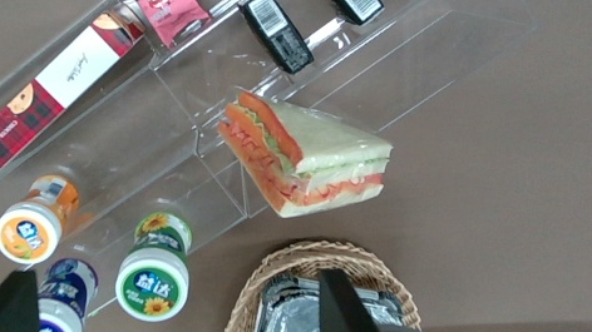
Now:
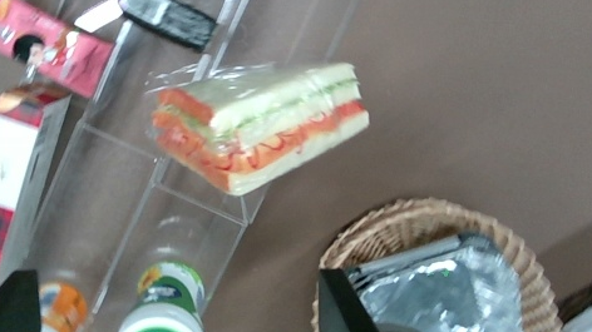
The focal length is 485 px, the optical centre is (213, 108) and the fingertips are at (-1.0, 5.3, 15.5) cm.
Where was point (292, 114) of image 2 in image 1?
[344, 173]
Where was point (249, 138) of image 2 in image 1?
[314, 182]
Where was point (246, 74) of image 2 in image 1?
[322, 120]
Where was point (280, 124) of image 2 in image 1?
[334, 178]
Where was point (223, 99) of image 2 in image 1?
[308, 142]
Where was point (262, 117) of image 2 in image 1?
[329, 170]
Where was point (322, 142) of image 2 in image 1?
[349, 199]
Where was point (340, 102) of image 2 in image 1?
[372, 172]
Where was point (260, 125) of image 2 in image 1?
[324, 175]
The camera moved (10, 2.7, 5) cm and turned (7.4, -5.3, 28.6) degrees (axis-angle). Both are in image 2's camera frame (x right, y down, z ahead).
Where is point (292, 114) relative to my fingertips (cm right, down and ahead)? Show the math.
Same point in image 1: (344, 173)
Lens distortion: small
Corrected for the turn = (344, 173) rotated by (-7.4, 5.3, -28.6) degrees = (426, 152)
Shift in x = 426 − 292 = 134 px
Pixels from centre = 426 − 213 = 213 px
Depth = (focal length × move right − pixels from centre × move ahead) / shift = (485 × 10 − 213 × 5) / 134 = (4850 − 1065) / 134 = 3785 / 134 = 28.2 cm
Right of the camera = (x − centre x) × depth / focal length = (292 − 213) × 28.2 / 485 = 4.6 cm
Down from the camera = (y − centre y) × depth / focal length = (114 − 108) × 28.2 / 485 = 0.3 cm
Offset = (right, down, depth) − fingertips = (4.6, 0.3, 28.2) − (-1.0, 5.3, 15.5) = (5.6, -5.0, 12.7) cm
Between the fingers? no
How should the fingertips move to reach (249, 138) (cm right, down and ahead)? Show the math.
Same point in image 1: (314, 182)
Lens distortion: small
Corrected for the turn = (314, 182) rotated by (-7.4, 5.3, -28.6) degrees = (403, 176)
Shift in x = 403 − 249 = 154 px
Pixels from centre = 403 − 213 = 190 px
Depth = (focal length × move right − pixels from centre × move ahead) / shift = (485 × 10 − 190 × 5) / 154 = (4850 − 950) / 154 = 3900 / 154 = 25.3 cm
Right of the camera = (x − centre x) × depth / focal length = (249 − 213) × 25.3 / 485 = 1.9 cm
Down from the camera = (y − centre y) × depth / focal length = (138 − 108) × 25.3 / 485 = 1.6 cm
Offset = (right, down, depth) − fingertips = (1.9, 1.6, 25.3) − (-1.0, 5.3, 15.5) = (2.9, -3.7, 9.8) cm
Between the fingers? no
